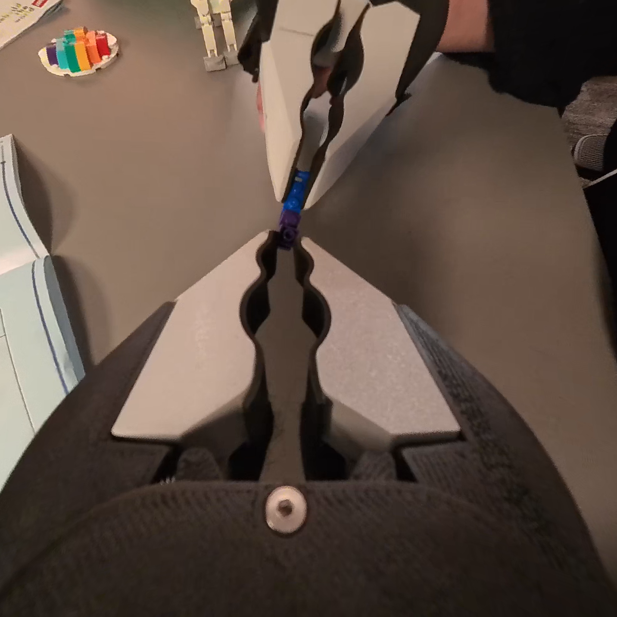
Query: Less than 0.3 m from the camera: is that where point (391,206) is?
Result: Yes.
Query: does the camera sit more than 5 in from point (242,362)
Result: No.
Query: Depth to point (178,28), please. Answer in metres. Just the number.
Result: 0.289
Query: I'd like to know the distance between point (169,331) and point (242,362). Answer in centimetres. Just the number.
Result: 2.2
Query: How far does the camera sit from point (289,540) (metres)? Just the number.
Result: 0.051
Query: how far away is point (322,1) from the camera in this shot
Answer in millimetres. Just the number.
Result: 137
